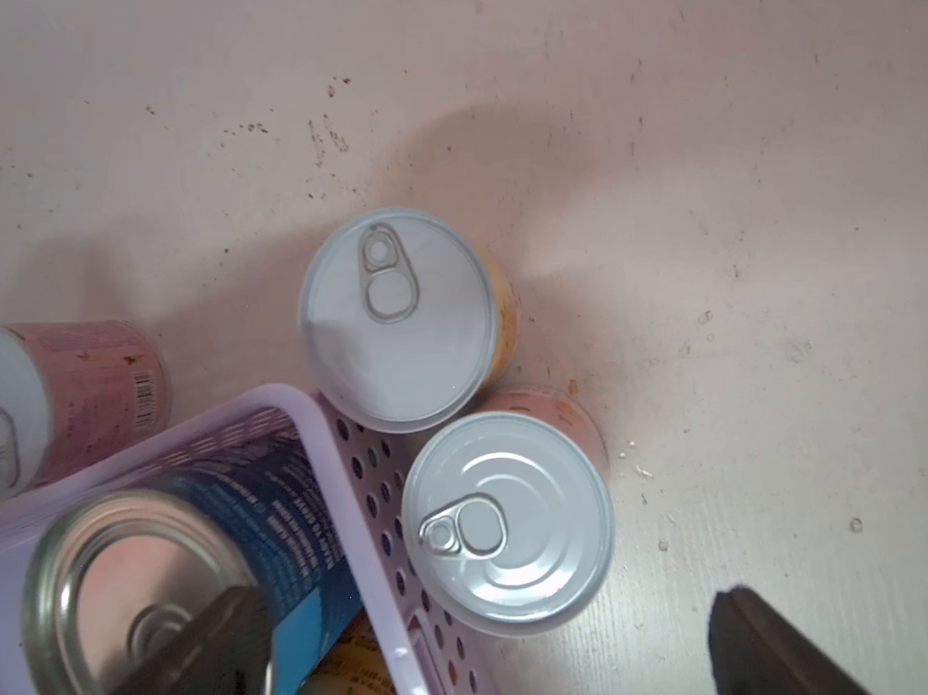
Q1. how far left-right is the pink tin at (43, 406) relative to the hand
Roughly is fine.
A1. Estimate: 8 in left.

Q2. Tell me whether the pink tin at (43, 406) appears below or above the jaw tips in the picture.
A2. The pink tin at (43, 406) appears above the jaw tips in the picture.

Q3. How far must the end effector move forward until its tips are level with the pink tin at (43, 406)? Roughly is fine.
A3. Something like 5 in.

